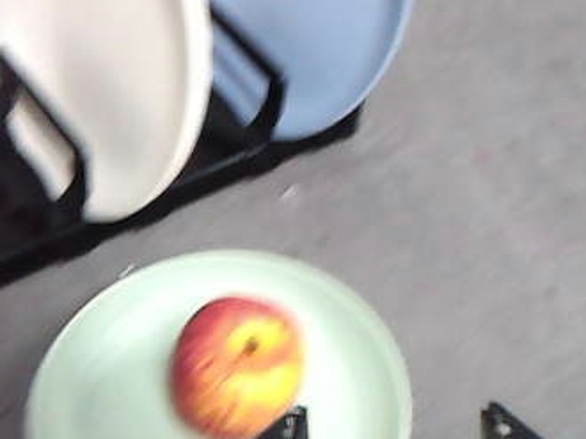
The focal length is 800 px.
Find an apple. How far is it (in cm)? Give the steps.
Pixel: (237, 365)
Opposite edges: (171, 369), (306, 369)
Span in pixels = 306 - 171 = 135 px
Physical span ~ 7.0 cm
Distance from the camera = focal length * physical span / span in pixels = 800 * 7.0 / 135 = 41.5 cm
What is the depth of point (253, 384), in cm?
40.7
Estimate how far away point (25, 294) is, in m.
0.486
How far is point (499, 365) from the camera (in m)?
0.526
